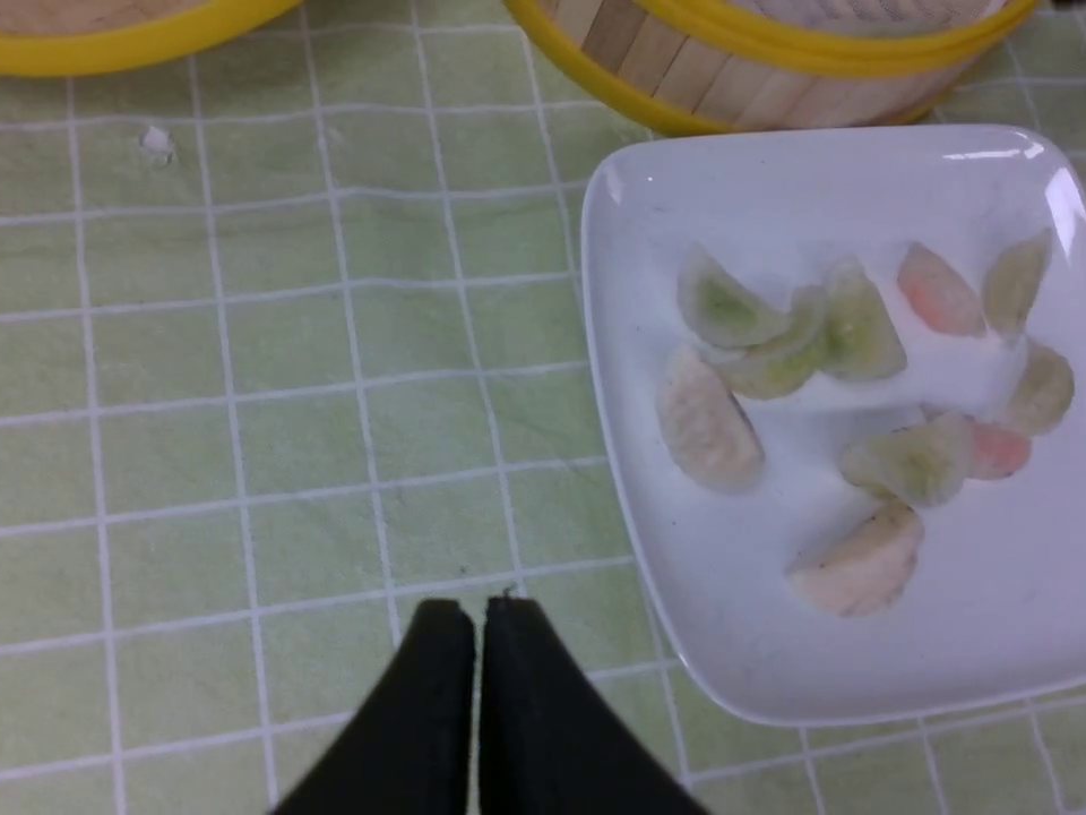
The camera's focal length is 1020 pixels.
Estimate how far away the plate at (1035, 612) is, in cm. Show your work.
Actual size ~ 24.4 cm
Opposite edges: (848, 130), (924, 713)
Apparent size = sqrt((924 - 848)**2 + (713 - 130)**2) = 588 px
Distance = focal length * actual size / apparent size = 1020 * 24.4 / 588 = 42.3 cm
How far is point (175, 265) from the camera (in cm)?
39.7
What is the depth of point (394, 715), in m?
0.09
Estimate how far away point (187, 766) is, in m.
0.34
